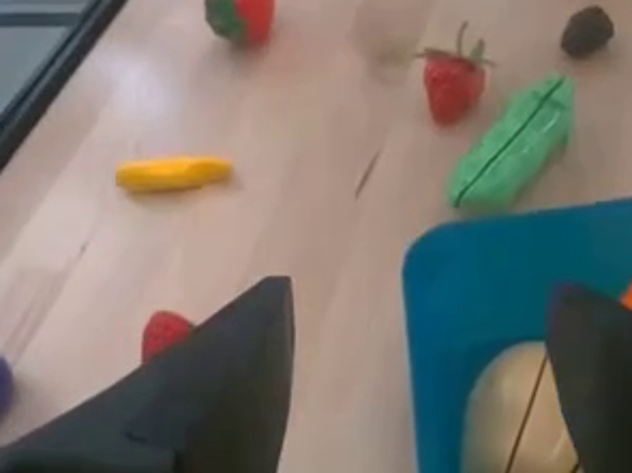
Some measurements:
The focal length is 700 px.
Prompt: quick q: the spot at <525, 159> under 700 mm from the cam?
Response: yep

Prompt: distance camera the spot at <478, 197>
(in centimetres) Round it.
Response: 29 cm

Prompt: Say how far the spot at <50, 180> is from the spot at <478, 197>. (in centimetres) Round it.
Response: 26 cm

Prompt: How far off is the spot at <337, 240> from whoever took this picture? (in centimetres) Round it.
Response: 34 cm

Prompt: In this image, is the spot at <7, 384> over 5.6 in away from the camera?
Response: yep

